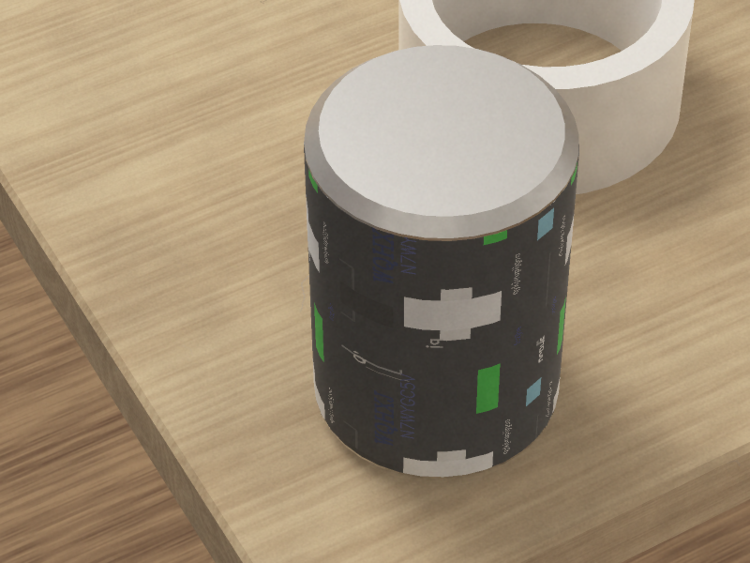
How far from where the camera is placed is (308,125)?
59.8 cm

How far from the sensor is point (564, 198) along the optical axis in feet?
1.926

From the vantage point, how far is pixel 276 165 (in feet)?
2.426

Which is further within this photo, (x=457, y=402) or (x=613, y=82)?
(x=613, y=82)

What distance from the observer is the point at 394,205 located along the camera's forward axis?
1.882 ft

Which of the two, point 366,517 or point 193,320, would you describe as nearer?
point 366,517

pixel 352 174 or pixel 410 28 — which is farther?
pixel 410 28

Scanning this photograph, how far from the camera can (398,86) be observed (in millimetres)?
604

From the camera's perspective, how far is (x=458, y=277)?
1.910ft

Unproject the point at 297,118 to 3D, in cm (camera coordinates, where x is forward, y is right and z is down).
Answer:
(75.5, -2.6, -5.5)

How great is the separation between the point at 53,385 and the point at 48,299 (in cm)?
9.9

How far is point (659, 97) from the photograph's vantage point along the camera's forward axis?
0.718m

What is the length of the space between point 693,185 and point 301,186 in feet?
0.425

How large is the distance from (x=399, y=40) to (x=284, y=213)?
7.0 centimetres

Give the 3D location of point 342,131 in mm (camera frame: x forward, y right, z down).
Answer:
(592, -9, -40)

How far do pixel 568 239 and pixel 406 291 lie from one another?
51mm

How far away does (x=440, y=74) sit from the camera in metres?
0.607
